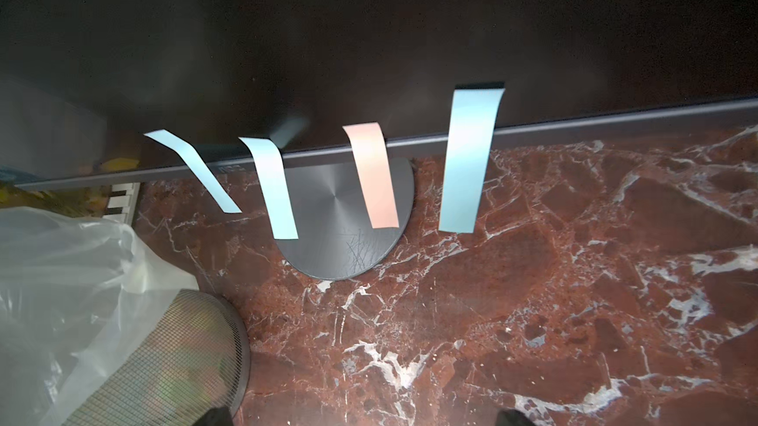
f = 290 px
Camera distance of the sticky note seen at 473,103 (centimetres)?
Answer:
~12.7 centimetres
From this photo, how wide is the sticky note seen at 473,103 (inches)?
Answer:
~0.8 inches
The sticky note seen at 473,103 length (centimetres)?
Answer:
~6.9 centimetres
